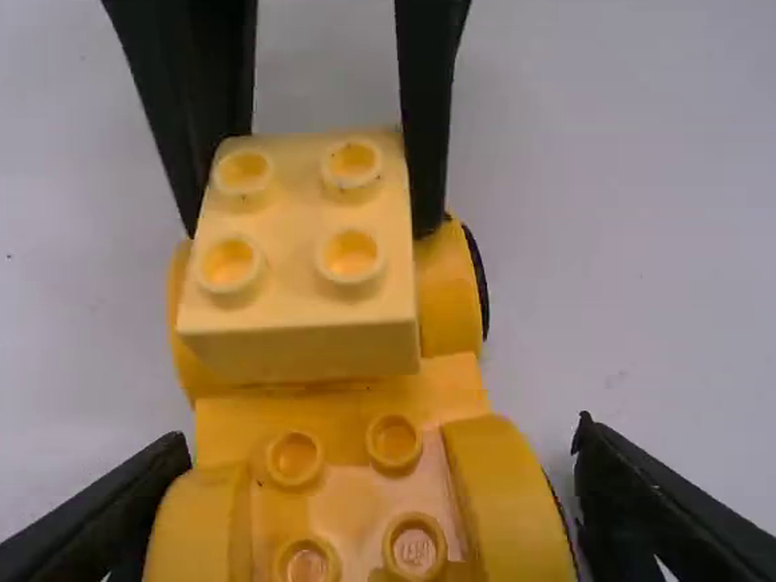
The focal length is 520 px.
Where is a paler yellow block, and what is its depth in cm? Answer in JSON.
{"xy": [303, 261], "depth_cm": 7.4}
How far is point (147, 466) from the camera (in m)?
0.077
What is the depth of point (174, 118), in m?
0.080
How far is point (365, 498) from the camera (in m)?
0.077
